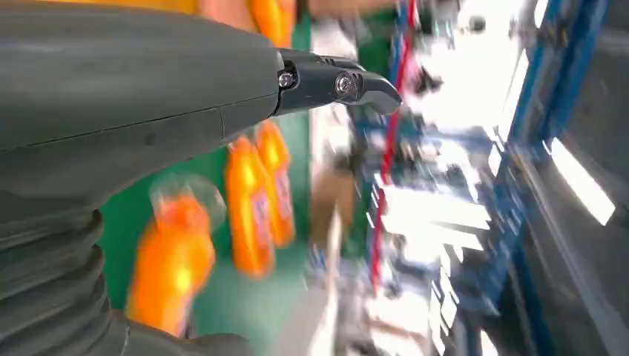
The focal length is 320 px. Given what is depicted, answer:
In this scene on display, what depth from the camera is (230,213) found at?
57.8 cm

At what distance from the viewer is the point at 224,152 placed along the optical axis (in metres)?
0.561

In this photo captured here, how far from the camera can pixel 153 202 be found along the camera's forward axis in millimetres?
422
